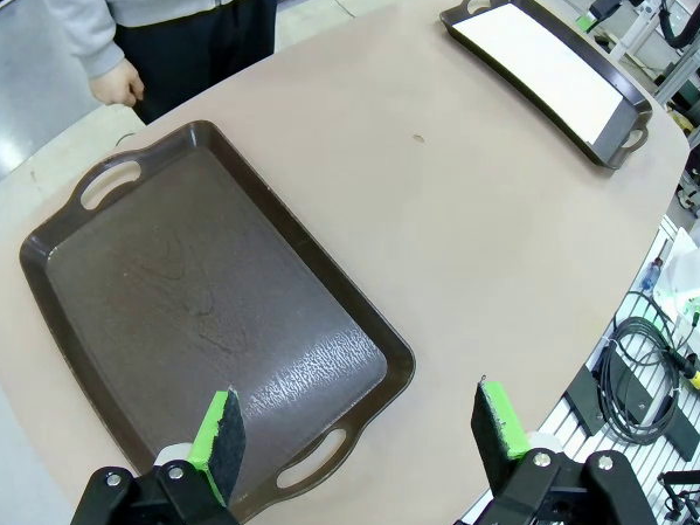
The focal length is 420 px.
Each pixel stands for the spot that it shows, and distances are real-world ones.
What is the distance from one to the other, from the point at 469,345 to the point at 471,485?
0.164 meters

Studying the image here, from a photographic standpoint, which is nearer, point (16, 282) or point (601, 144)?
point (16, 282)

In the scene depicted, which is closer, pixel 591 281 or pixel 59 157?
pixel 591 281

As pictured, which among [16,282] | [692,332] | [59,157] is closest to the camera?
[16,282]

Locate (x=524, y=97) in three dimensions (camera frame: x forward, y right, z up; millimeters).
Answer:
(674, 311, 293)

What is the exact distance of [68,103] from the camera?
1299 millimetres

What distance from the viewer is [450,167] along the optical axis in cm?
57.2

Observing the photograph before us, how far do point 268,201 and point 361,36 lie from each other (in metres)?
0.406

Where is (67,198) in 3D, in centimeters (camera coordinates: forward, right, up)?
(43.0, -34.1, 7.9)

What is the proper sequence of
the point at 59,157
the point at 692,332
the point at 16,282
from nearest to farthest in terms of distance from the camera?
the point at 16,282 → the point at 692,332 → the point at 59,157

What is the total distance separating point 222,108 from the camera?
0.536 meters

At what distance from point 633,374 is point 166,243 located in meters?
0.631

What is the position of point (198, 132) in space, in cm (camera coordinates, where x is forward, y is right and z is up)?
(46.7, -18.0, 15.5)

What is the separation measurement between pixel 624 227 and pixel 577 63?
0.320 metres

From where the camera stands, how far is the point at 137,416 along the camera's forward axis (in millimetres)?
355

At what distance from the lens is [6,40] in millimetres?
1362

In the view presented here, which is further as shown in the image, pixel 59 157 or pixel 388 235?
pixel 59 157

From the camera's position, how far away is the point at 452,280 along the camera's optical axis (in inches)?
19.93

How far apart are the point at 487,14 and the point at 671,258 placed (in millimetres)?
537

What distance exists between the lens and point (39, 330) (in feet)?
1.203

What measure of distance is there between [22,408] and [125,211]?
0.251 meters

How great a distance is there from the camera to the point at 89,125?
50.43 inches

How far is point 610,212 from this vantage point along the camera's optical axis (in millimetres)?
621
